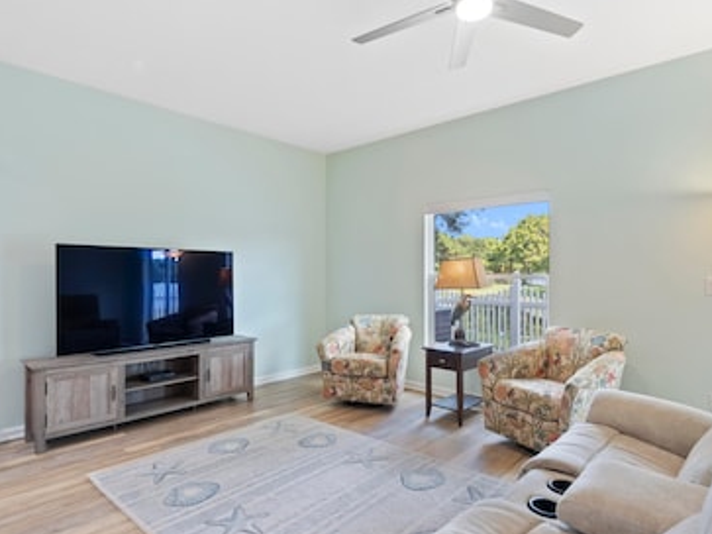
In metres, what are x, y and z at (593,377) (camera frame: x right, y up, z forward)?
(1.45, -0.68, 2.71)

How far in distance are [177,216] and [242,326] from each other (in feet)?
4.25

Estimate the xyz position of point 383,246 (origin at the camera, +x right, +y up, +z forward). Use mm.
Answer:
(315, 222, 5009)

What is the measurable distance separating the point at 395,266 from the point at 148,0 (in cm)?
314

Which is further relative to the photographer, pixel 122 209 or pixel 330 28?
pixel 122 209

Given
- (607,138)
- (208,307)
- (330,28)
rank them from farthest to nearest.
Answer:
(208,307) → (607,138) → (330,28)

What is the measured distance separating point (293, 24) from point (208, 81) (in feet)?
3.74

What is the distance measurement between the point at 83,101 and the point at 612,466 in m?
4.29

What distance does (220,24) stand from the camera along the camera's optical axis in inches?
110

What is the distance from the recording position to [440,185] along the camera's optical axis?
452 cm

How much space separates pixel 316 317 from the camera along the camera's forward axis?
5.55 m

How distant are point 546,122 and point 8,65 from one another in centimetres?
414

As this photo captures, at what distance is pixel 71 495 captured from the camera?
99.5 inches

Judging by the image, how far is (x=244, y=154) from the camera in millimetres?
4840

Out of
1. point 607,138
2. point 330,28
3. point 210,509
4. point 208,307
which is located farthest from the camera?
point 208,307

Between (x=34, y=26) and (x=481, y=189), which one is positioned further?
(x=481, y=189)

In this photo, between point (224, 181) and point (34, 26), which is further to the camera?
point (224, 181)

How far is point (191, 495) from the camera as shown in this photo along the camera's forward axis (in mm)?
2490

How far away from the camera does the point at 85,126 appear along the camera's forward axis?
3778 millimetres

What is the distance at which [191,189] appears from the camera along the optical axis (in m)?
4.42

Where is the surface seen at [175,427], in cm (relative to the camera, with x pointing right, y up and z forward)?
(-141, -127, 361)

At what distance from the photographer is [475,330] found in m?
4.56

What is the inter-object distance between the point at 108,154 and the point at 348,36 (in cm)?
230
